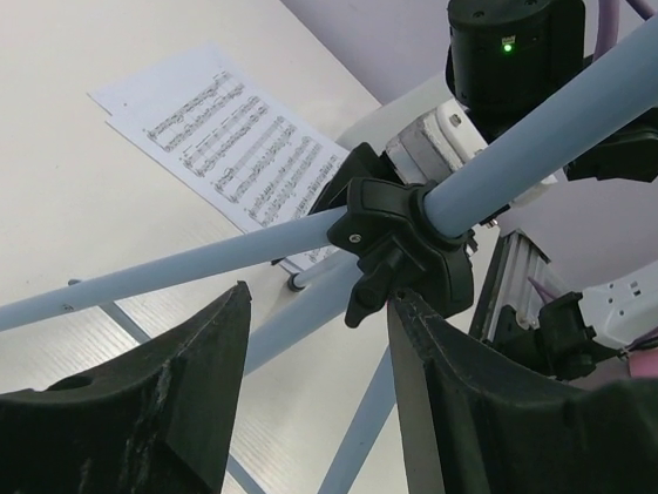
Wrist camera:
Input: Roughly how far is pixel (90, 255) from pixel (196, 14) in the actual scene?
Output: 0.40 meters
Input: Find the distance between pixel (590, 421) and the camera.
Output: 0.04 meters
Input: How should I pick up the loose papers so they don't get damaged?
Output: Gently by an edge, without creasing
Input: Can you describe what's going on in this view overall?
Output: Two dark gripper fingers reach toward a frame of pale blue-grey tubes joined by a black fitting. Behind it, sheets of printed music lie on a pale surface, and black and white machine parts are visible on the right.
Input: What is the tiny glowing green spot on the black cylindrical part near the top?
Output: A small indicator light
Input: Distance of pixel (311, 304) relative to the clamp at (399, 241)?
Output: 0.06 meters
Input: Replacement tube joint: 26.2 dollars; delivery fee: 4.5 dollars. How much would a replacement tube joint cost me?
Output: A replacement tube joint costs 26.2 dollars.
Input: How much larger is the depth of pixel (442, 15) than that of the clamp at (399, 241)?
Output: 0.54 meters
